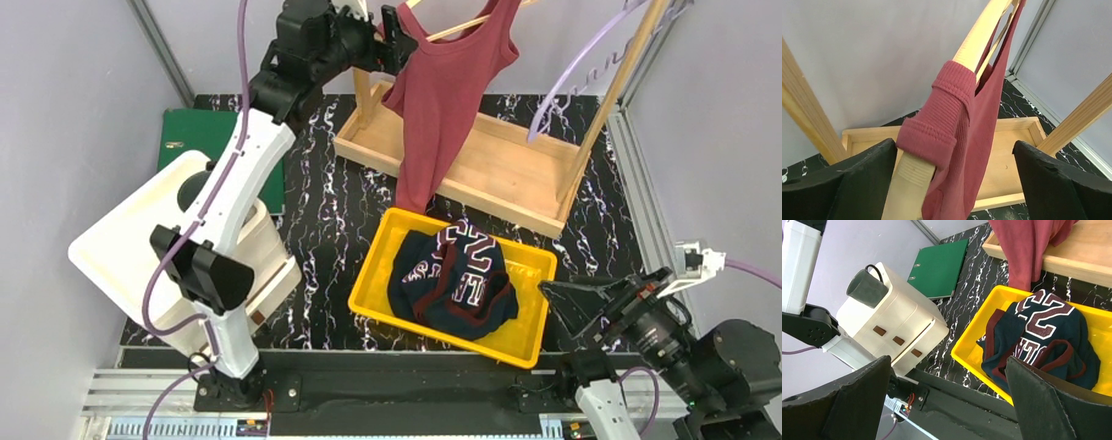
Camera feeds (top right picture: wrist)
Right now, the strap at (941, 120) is 0.033 m from the gripper tips.
